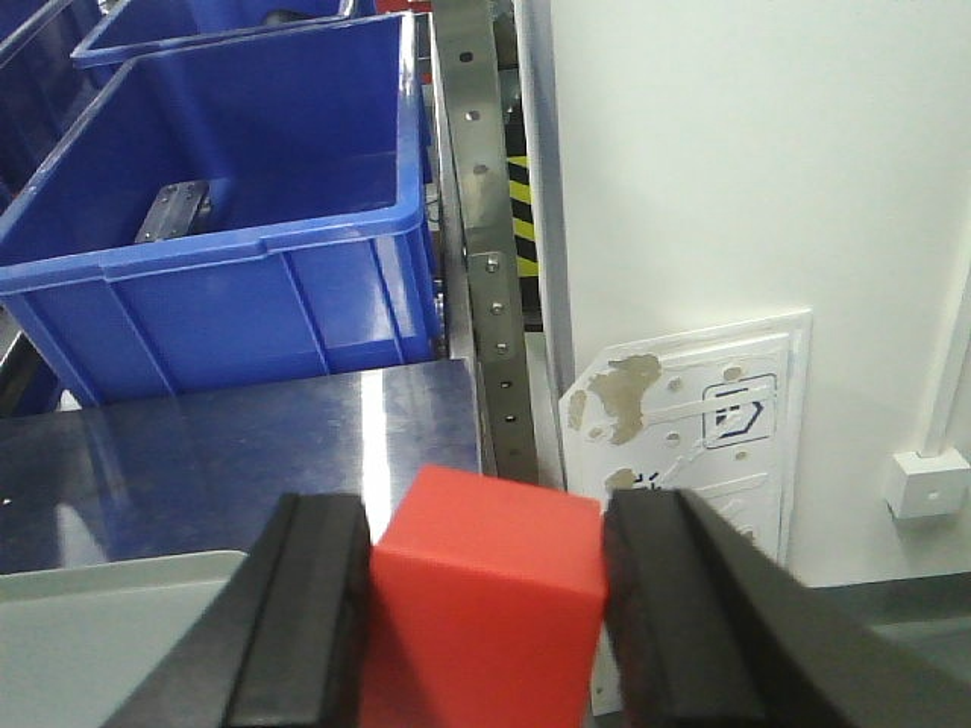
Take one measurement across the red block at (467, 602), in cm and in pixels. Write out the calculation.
Physical size ≈ 2.9 cm
Edges: (372, 595), (600, 612)
Size in the image = √((600 − 372)² + (612 − 595)²) = 229 px
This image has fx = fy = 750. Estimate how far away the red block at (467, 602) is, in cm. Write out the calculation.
Depth = focal length × physical size / size in the image = 750 × 2.9 / 229 = 9.5 cm
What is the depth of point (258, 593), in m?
0.085
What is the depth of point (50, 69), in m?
1.119
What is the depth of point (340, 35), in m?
0.935
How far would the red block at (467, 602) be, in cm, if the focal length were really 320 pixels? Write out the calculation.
Depth = focal length × physical size / size in the image = 320 × 2.9 / 229 = 4.1 cm
